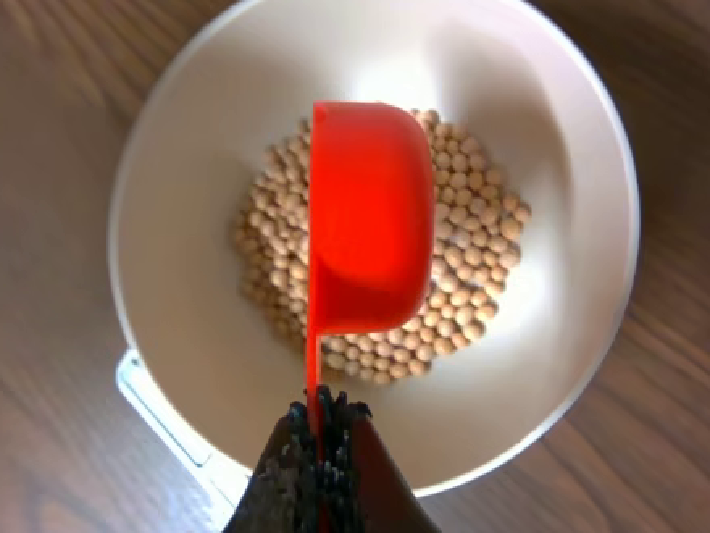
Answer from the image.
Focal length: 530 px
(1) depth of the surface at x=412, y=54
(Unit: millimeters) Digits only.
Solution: 187
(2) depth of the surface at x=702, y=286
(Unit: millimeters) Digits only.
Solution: 228
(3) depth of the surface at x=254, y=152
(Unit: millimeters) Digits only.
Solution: 223
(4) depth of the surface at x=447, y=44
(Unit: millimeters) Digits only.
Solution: 176
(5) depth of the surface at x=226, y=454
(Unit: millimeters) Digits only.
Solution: 169
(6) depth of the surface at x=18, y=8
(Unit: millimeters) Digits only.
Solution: 336
